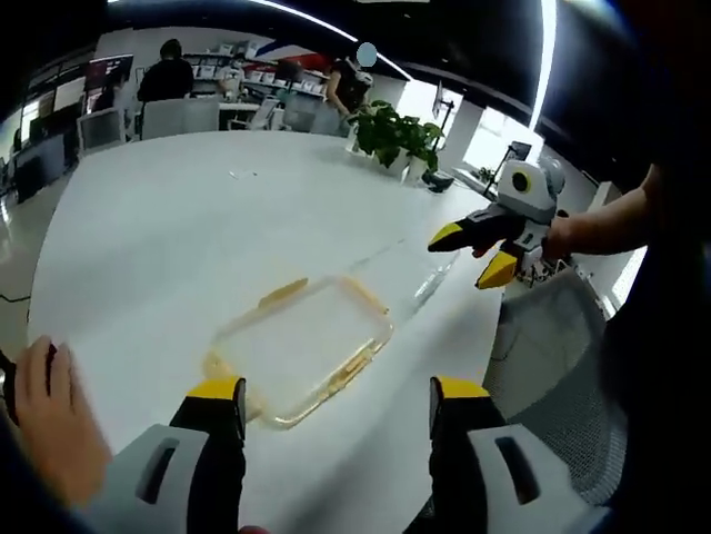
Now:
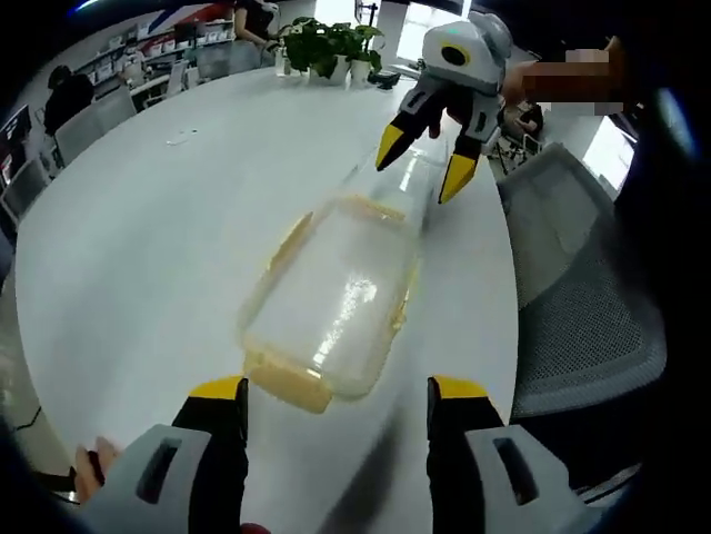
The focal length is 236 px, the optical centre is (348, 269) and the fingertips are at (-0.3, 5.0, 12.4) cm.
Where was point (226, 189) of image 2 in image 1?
[257, 233]
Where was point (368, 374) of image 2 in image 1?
[292, 415]
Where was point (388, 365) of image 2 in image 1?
[313, 417]
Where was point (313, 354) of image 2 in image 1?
[260, 380]
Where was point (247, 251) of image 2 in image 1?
[248, 288]
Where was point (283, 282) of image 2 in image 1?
[264, 322]
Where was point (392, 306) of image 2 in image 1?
[340, 375]
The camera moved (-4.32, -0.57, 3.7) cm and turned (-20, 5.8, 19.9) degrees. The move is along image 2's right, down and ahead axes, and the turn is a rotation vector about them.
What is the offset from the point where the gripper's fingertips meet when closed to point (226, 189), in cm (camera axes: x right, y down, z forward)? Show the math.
Match in image 1: (257, 233)
Lens distortion: too large to triangulate
Depth ≈ 24.1 cm
Right of the camera ≈ -14.5 cm
Down from the camera ≈ -9.4 cm
Offset = (right, down, depth) - fingertips = (-14.5, -9.4, 24.1) - (-0.3, 5.0, 12.4) = (-14.2, -14.4, 11.7) cm
Is that point where the fingertips would close? no
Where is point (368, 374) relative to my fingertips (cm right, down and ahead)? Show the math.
Match in image 1: (292, 415)
Lens distortion: noticeable, but triangulation still works here
With the camera's turn undone = (292, 415) rotated by (20, -5.8, -19.9) degrees = (310, 333)
Parallax in x = 310 - 368 = -58 px
Pixels from centre = 310 - 348 = -38 px
Depth = (focal length × move right - pixels from centre × move ahead) / parallax = (236 × (-4.32) - (-38) × 3.7) / (-58) = (-1019.52 - (-140.6)) / (-58) = -878.92 / (-58) = 15.2 cm
Right of the camera ≈ 1.4 cm
Down from the camera ≈ 7.3 cm
Offset = (right, down, depth) - fingertips = (1.4, 7.3, 15.2) - (-0.3, 5.0, 12.4) = (1.7, 2.3, 2.8) cm
Is that point where the fingertips would close? no
